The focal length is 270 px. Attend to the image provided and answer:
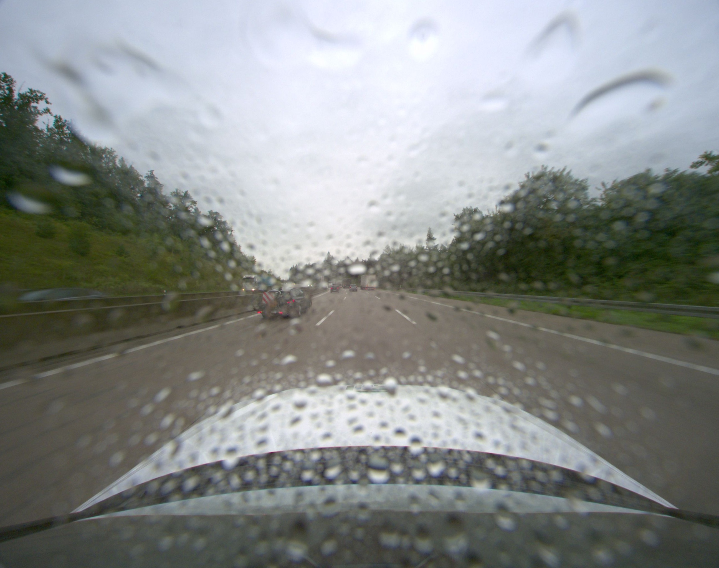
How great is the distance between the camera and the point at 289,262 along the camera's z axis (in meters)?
10.6

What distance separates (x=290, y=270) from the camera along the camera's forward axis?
10.9 m

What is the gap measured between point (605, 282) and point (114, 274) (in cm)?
5126

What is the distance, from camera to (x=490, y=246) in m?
27.1

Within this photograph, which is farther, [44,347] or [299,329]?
[299,329]

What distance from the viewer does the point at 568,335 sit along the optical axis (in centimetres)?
738

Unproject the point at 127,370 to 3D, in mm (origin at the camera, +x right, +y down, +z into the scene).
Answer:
(-4401, 1608, 4996)

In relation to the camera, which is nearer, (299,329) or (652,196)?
(299,329)

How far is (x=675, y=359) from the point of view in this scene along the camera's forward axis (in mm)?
5049

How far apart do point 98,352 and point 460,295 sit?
26.5 meters

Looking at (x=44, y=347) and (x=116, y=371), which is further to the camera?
(x=44, y=347)

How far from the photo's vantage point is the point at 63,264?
28.6 metres

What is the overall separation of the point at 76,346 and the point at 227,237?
4.98m

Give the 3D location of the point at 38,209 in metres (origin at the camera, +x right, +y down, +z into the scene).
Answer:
(-63.27, -13.98, 52.14)

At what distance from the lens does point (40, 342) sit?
5845 mm

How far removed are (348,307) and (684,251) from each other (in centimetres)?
1758

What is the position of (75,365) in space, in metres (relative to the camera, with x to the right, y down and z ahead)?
(-5.74, 1.63, 5.35)

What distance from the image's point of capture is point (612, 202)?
17.1m

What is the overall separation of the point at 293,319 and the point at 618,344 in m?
9.76

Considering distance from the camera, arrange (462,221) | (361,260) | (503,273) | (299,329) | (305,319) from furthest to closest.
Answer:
(361,260) → (462,221) → (503,273) → (305,319) → (299,329)

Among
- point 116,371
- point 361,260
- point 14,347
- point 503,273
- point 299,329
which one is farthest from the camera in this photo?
point 361,260

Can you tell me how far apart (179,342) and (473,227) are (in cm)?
3144

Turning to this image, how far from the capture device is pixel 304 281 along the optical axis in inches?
425
